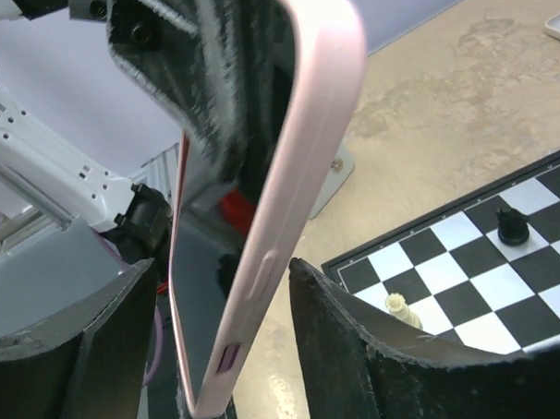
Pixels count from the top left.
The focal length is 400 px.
**Question:** How far apart are the jaw tips and the pink case at x=323, y=14, in cm? Roughly is fine.
**Answer:** approx. 10 centimetres

